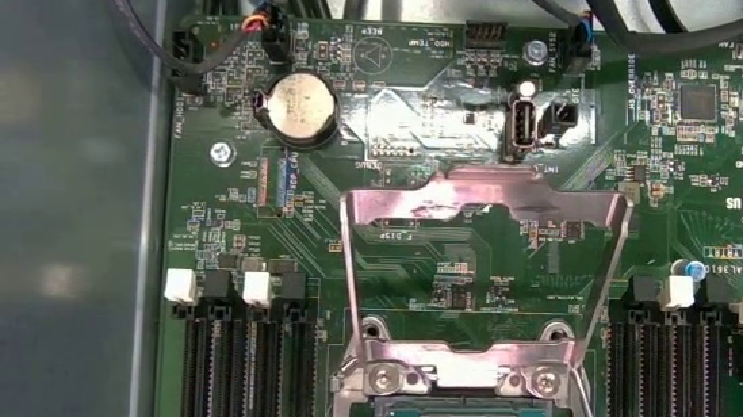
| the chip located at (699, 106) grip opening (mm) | 12 |
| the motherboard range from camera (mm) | 154 |
